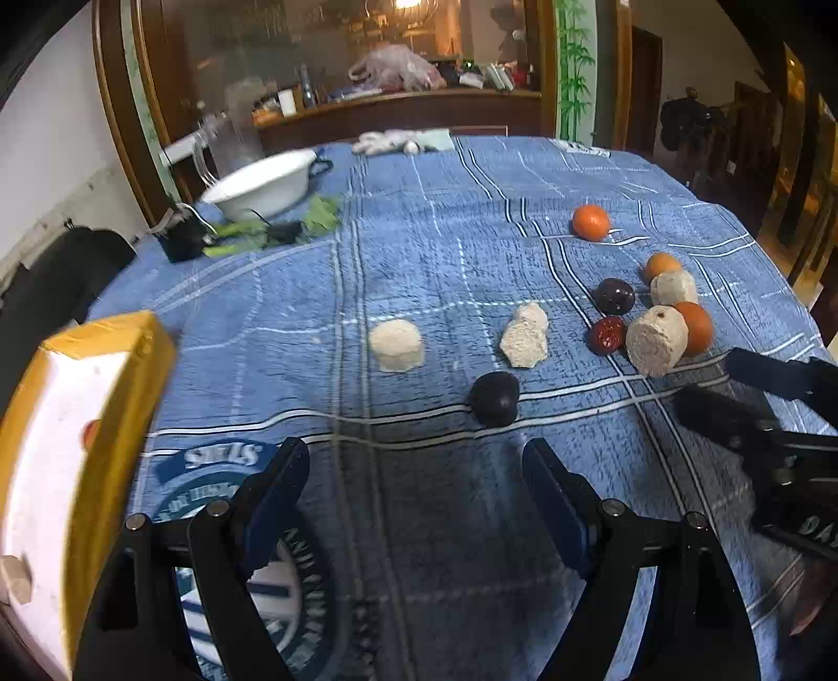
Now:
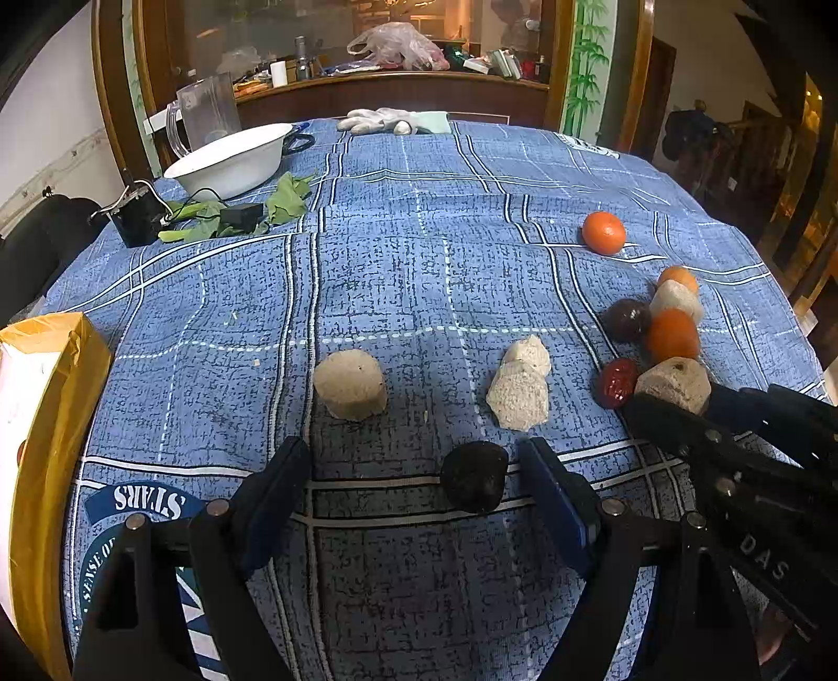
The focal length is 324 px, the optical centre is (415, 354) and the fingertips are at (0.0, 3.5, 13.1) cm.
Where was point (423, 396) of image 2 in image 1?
[452, 351]
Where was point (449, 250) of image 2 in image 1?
[462, 246]
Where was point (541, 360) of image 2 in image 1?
[540, 318]
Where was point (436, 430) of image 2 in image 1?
[464, 373]
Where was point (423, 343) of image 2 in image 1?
[449, 315]
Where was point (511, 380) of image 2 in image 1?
[516, 328]
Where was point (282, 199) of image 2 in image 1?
[317, 216]
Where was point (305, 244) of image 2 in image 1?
[348, 248]
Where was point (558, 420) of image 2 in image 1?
[557, 364]
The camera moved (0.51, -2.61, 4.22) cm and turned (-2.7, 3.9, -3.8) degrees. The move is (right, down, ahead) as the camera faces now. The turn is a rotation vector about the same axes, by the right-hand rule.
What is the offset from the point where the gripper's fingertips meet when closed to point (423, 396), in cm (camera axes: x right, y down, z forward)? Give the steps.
Match in image 1: (452, 351)
Lens distortion: small
Corrected for the turn = (452, 351) rotated by (2.7, -3.9, 3.8) degrees = (430, 337)
Shift in y = 337 − 396 = -59 px
Pixels from centre = 337 − 354 = -17 px
Depth = (focal length × move down − pixels from centre × move ahead) ÷ shift = (324 × (-2.61) − (-17) × 4.22) ÷ (-59) = (-845.64 − (-71.74)) ÷ (-59) = -773.9 ÷ (-59) = 13.1 cm
Right of the camera = (x − centre x) × depth ÷ focal length = (423 − 415) × 13.1 ÷ 324 = 0.3 cm
Down from the camera = (y − centre y) × depth ÷ focal length = (396 − 354) × 13.1 ÷ 324 = 1.7 cm
Offset = (right, down, depth) − fingertips = (0.3, 1.7, 13.1) − (0.0, 3.5, 13.1) = (0.3, -1.8, 0.0) cm
If I closed now, would that point be between the fingertips? maybe
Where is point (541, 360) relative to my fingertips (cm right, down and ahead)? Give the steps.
Match in image 1: (540, 318)
Lens distortion: small
Corrected for the turn = (540, 318) rotated by (2.7, -3.9, 3.8) degrees = (518, 311)
Shift in y = 311 − 360 = -49 px
Pixels from centre = 311 − 354 = -43 px
Depth = (focal length × move down − pixels from centre × move ahead) ÷ shift = (324 × (-2.61) − (-43) × 4.22) ÷ (-49) = (-845.64 − (-181.46)) ÷ (-49) = -664.18 ÷ (-49) = 13.6 cm
Right of the camera ≈ 5.6 cm
Down from the camera ≈ 0.3 cm
Offset = (right, down, depth) − fingertips = (5.6, 0.3, 13.6) − (0.0, 3.5, 13.1) = (5.6, -3.2, 0.5) cm
If I closed now, would that point be between the fingertips? no
